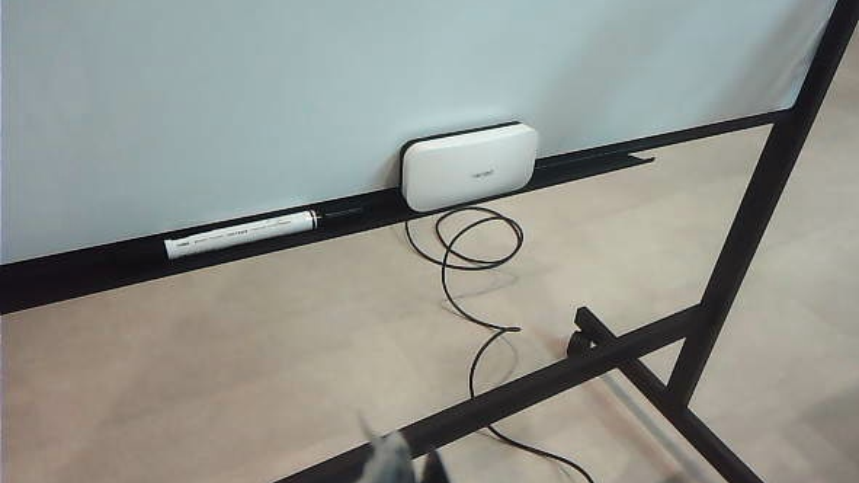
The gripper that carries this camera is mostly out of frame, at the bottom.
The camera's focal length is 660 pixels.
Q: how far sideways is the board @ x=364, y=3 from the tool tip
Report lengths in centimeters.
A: left: 7.5
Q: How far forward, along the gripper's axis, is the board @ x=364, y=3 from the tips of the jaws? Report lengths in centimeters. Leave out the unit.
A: 41.2
